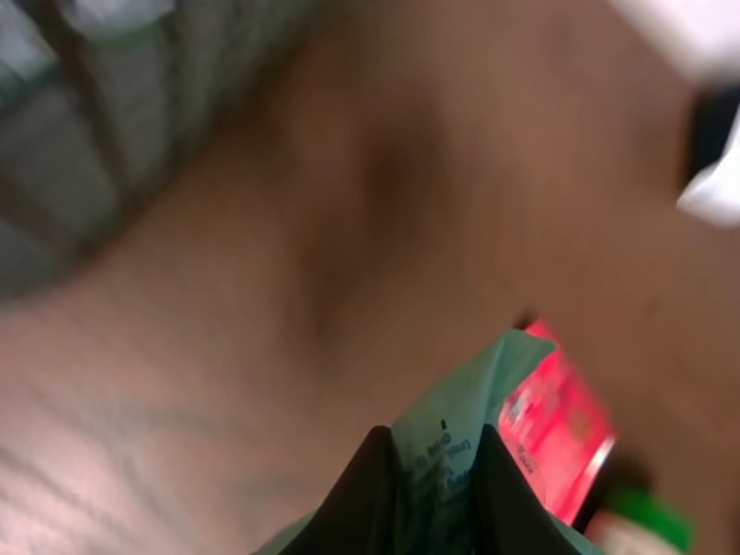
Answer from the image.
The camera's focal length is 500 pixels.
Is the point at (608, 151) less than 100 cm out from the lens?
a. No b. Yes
b.
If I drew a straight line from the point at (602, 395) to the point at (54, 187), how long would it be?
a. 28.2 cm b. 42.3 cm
b.
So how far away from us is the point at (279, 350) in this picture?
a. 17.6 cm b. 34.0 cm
b.
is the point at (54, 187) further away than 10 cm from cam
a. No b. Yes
b.
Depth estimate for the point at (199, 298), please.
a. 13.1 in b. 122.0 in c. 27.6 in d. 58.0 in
a.
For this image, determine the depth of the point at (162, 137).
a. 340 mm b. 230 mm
a.
